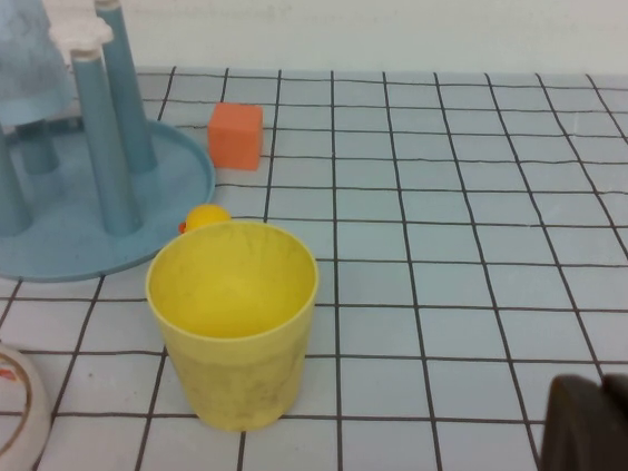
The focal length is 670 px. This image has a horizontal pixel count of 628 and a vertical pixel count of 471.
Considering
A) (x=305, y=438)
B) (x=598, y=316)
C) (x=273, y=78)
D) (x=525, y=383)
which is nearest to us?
(x=305, y=438)

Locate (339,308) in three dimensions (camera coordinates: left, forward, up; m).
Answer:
(-0.016, 0.416, -0.046)

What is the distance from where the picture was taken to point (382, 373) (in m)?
0.379

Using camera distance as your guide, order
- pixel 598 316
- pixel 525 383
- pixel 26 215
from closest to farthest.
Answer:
pixel 525 383 < pixel 598 316 < pixel 26 215

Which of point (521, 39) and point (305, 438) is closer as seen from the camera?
point (305, 438)

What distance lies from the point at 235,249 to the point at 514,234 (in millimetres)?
222

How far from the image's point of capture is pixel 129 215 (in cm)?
45.3

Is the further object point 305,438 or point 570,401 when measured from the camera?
point 305,438

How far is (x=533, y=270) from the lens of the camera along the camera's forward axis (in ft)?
1.472

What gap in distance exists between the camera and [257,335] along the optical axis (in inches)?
11.01

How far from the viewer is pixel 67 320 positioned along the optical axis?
403 mm

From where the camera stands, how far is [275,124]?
0.574 metres

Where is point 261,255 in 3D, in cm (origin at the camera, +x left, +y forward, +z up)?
(2.7, 34.9, -1.0)

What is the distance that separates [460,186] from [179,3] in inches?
11.91

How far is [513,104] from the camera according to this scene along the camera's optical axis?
614 mm

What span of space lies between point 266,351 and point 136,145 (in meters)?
0.260

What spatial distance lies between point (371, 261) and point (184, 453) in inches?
6.97

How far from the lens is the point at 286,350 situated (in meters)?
0.303

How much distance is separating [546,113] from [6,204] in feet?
1.467

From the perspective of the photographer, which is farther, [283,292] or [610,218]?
[610,218]

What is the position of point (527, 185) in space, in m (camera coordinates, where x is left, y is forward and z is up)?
(-0.165, 0.521, 0.039)

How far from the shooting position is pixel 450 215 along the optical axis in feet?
1.605

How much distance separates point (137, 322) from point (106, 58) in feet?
0.576
